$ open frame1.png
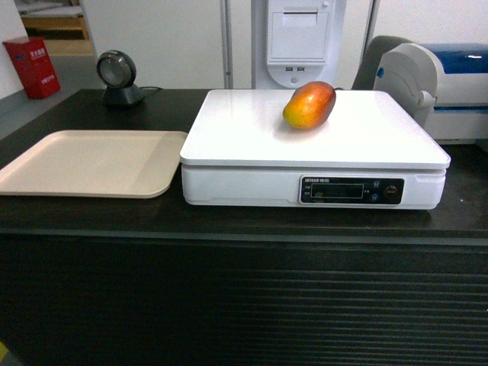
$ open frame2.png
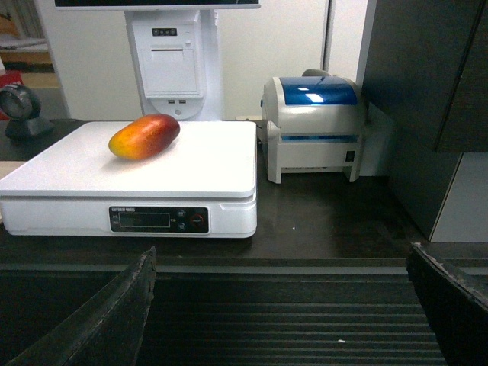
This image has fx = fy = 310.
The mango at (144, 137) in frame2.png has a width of 0.06m.
